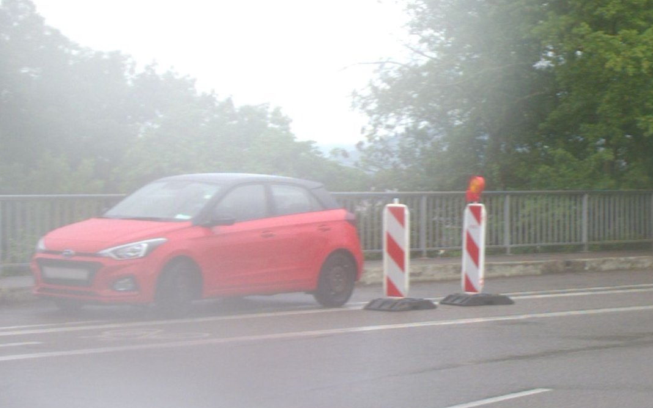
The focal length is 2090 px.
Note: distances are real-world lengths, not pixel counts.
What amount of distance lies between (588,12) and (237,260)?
15102 millimetres

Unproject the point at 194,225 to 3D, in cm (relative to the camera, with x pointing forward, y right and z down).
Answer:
(2183, -137, 22)

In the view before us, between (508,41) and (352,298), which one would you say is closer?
(352,298)

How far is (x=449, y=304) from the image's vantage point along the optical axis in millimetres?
23852

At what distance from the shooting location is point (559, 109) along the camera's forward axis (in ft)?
132

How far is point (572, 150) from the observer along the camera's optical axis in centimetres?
3982

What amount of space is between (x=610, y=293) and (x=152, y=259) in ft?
24.6

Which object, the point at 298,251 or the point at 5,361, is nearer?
the point at 5,361

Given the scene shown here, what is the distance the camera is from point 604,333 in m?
20.7

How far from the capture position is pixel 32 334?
1947 centimetres

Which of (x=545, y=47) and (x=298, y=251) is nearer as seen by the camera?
(x=298, y=251)

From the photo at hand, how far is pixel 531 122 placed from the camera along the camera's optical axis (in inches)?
1624

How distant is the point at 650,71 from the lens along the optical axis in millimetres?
33592

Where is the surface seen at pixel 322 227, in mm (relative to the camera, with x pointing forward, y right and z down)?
(23122, -46, 255)

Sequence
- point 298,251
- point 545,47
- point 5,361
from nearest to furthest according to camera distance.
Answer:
1. point 5,361
2. point 298,251
3. point 545,47

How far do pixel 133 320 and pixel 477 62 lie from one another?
67.2 ft

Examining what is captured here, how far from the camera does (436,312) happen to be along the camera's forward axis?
22903mm

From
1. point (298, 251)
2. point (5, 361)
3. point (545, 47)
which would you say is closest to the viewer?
point (5, 361)

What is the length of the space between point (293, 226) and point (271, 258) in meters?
0.58

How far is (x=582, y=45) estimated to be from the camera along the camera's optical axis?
115 feet

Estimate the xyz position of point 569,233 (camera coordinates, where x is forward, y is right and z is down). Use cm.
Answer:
(3597, 418, 51)

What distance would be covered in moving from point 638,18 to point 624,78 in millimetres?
1325

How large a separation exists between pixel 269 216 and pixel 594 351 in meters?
5.70
